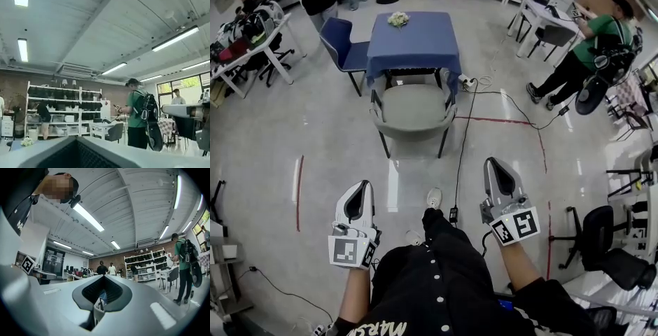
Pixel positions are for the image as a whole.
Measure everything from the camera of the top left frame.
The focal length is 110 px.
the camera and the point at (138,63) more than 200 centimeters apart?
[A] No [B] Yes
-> [B]
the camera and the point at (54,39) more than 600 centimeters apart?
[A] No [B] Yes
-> [A]
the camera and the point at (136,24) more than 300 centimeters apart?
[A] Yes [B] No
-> [B]
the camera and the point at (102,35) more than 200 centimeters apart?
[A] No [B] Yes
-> [B]
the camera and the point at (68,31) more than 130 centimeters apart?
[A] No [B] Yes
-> [B]
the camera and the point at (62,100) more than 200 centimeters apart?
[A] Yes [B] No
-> [A]
